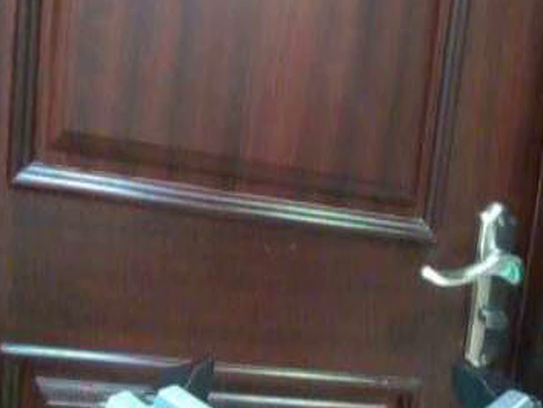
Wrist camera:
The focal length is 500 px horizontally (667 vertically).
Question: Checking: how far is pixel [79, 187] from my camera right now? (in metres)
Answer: 0.516 m.

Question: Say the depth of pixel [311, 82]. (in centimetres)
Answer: 52.8 cm.

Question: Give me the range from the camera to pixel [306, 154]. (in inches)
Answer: 21.1 in.

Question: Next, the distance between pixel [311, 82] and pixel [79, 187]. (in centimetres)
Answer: 24.8 cm.

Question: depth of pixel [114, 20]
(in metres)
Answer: 0.506 m.

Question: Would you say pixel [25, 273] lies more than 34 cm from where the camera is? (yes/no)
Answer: Yes.

